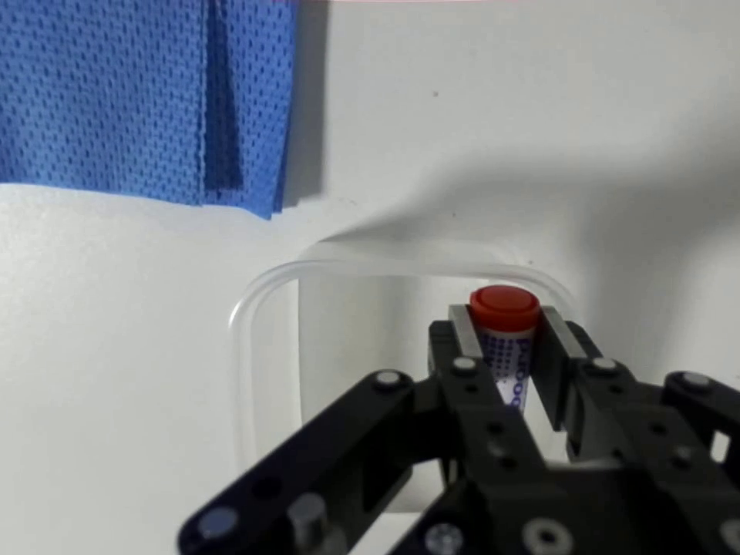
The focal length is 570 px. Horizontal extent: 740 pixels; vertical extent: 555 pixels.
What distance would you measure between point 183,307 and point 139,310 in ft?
0.059

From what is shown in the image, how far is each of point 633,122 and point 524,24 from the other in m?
0.054

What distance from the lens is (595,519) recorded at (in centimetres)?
8.3

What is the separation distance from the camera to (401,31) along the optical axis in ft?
0.620

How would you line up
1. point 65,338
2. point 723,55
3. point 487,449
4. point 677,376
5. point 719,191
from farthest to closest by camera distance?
point 65,338
point 719,191
point 723,55
point 677,376
point 487,449

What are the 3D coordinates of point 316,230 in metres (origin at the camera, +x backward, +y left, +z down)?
(-0.223, 0.021, -0.018)

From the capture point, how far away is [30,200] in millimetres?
220

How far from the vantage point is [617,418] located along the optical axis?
0.101m

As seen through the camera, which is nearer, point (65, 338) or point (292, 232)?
point (292, 232)

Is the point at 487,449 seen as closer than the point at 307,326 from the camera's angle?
Yes

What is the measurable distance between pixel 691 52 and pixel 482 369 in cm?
14.5

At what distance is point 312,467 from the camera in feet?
0.313

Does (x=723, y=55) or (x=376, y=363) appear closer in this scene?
(x=723, y=55)

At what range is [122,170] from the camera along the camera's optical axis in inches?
8.10

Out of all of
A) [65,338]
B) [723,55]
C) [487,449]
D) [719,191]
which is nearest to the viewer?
[487,449]

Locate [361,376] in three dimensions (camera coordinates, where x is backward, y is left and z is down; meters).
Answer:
(-0.254, 0.003, 0.044)

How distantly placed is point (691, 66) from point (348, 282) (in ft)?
0.490

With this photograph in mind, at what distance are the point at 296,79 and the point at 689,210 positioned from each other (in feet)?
0.517

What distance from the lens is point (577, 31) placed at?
0.615ft

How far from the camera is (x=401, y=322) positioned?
241 mm

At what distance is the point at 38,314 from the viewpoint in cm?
24.1

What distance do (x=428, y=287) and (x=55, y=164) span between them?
0.143m

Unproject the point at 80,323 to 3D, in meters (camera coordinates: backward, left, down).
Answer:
(-0.242, 0.119, 0.019)
